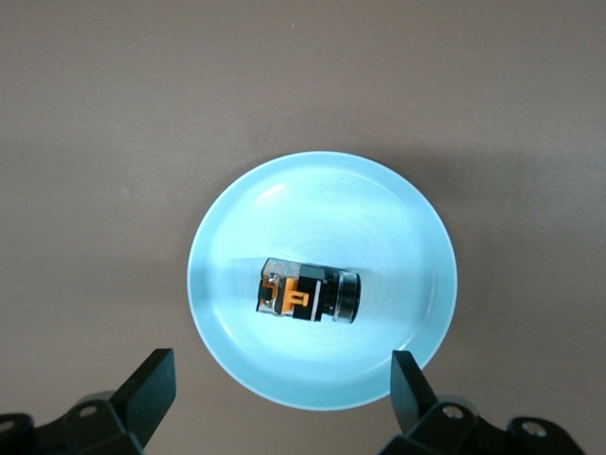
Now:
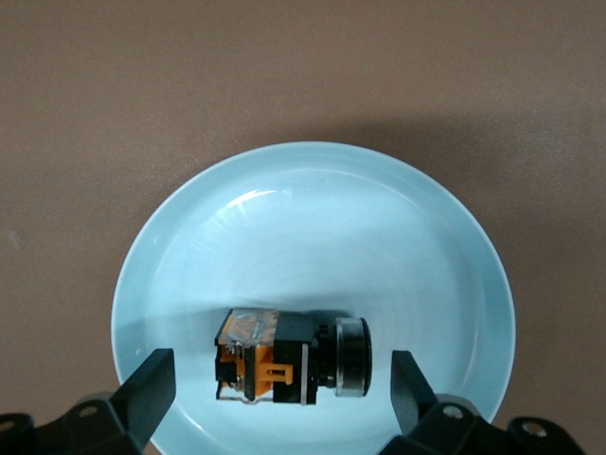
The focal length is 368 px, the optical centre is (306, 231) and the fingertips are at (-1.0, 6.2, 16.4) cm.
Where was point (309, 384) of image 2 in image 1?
[318, 307]
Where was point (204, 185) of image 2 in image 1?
[263, 172]
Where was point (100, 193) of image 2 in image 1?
[189, 168]
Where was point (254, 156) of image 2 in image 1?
[299, 157]
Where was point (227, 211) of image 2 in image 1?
[275, 191]
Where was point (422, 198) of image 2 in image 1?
[406, 198]
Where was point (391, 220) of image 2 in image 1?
[384, 210]
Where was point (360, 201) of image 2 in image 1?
[365, 195]
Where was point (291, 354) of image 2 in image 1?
[308, 286]
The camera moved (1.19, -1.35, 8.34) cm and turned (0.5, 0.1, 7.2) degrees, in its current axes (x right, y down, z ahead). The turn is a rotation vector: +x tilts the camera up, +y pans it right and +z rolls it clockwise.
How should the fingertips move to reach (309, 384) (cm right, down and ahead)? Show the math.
In image 1: (318, 307)
Lens distortion: small
Corrected for the turn = (318, 307) rotated by (-0.5, -0.1, -7.2) degrees = (327, 308)
Parallax in y = 308 - 384 = -76 px
Pixels from centre = 308 - 231 = 77 px
Depth = (focal length * move down - pixels from centre * move ahead) / parallax = (368 * (-1.35) - 77 * 8.34) / (-76) = (-496.8 - 642.18) / (-76) = -1138.98 / (-76) = 15.0 cm
Right of the camera = (x - centre x) * depth / focal length = (309 - 306) * 15.0 / 368 = 0.1 cm
Down from the camera = (y - centre y) * depth / focal length = (384 - 231) * 15.0 / 368 = 6.2 cm
Offset = (right, down, depth) - fingertips = (0.1, 6.2, 15.0) - (-1.0, 6.2, 16.4) = (1.1, 0.0, -1.4) cm
Would closing now pinch that exact spot? yes
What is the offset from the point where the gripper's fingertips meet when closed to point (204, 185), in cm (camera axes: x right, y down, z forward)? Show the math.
In image 1: (263, 172)
Lens distortion: small
Corrected for the turn = (263, 172) rotated by (-0.5, -0.1, -7.2) degrees = (256, 181)
Parallax in x = 256 - 204 = 52 px
Pixels from centre = 256 - 306 = -50 px
Depth = (focal length * move right - pixels from centre * move ahead) / parallax = (368 * 1.19 - (-50) * 8.34) / 52 = (437.92 - (-417)) / 52 = 854.92 / 52 = 16.4 cm
Right of the camera = (x - centre x) * depth / focal length = (204 - 306) * 16.4 / 368 = -4.5 cm
Down from the camera = (y - centre y) * depth / focal length = (185 - 231) * 16.4 / 368 = -2.0 cm
Offset = (right, down, depth) - fingertips = (-4.5, -2.0, 16.4) - (-1.0, 6.2, 16.4) = (-3.5, -8.2, 0.0) cm
Would closing now pinch that exact spot? no
